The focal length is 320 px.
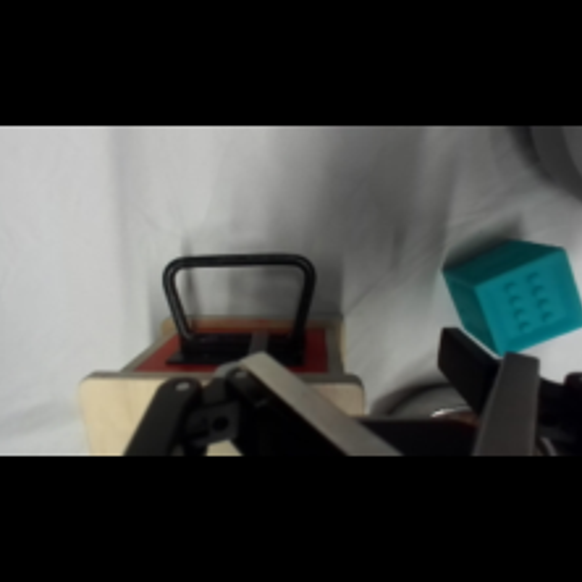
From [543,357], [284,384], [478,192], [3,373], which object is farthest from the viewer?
[3,373]

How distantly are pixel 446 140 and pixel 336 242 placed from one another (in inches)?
4.14

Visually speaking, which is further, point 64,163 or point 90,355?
point 90,355

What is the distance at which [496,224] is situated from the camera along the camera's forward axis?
0.240 meters

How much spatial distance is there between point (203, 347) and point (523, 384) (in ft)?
0.569

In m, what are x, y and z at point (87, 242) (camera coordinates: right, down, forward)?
(-0.166, -0.040, 0.259)

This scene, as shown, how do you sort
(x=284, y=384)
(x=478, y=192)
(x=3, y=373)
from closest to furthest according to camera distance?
(x=284, y=384), (x=478, y=192), (x=3, y=373)

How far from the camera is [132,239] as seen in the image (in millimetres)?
257

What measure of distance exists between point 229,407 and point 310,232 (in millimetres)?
172

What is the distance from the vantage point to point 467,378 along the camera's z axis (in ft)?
0.410

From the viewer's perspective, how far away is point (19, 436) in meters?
0.307

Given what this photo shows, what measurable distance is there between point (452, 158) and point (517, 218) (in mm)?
68

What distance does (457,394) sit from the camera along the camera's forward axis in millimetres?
256

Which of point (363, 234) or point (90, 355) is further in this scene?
point (90, 355)

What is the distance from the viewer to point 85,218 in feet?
0.836

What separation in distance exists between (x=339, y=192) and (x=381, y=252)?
2.24 inches

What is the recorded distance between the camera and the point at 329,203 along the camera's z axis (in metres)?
0.242

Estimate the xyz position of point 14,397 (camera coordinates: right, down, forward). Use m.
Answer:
(-0.260, 0.100, 0.298)

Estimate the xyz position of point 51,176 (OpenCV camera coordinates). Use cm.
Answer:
(-18.6, -8.9, 24.8)

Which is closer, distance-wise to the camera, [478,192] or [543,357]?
[478,192]

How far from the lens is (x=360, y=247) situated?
0.249m

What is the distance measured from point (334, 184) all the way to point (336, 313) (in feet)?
0.333

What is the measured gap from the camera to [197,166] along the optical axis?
0.790ft
